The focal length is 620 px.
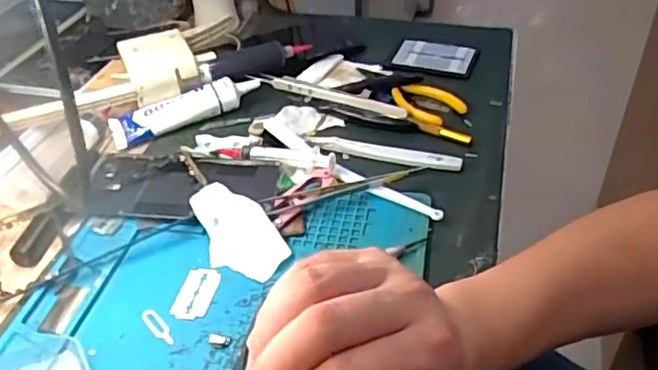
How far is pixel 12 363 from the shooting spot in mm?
360

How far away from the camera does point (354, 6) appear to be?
1.478m

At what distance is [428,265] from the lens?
1.387ft

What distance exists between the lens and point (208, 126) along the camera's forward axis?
0.559 m

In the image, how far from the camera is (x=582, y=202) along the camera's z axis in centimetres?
200.4

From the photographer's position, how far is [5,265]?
0.441 meters

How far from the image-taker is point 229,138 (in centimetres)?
53.5

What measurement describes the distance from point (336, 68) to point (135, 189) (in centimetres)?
24.5

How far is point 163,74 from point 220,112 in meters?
0.059

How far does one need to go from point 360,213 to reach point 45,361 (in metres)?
0.226

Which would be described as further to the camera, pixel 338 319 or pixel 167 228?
pixel 167 228

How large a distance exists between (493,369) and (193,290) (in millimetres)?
196

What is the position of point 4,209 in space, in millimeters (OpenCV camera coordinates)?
(-250, 19, 489)

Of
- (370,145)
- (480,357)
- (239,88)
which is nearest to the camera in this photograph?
(480,357)

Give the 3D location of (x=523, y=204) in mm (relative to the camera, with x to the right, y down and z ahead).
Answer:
(627, 61, 1973)

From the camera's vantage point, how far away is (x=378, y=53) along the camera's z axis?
0.649 meters

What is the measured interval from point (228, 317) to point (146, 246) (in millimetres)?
90

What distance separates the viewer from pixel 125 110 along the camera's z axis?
0.567 m

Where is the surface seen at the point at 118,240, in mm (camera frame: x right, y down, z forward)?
(-148, 39, 441)

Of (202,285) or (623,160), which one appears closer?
(202,285)

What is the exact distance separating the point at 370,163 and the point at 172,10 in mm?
326

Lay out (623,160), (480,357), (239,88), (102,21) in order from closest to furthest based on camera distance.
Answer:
(480,357), (239,88), (102,21), (623,160)

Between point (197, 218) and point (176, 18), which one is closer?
point (197, 218)
